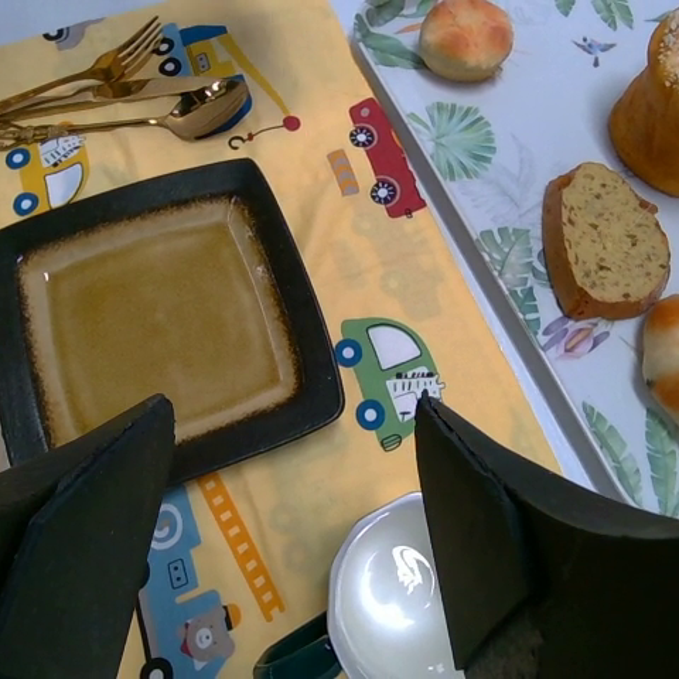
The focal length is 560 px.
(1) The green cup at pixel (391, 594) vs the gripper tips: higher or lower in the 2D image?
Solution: lower
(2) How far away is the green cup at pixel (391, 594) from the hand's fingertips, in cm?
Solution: 20.1 cm
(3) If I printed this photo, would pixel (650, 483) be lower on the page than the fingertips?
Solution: yes
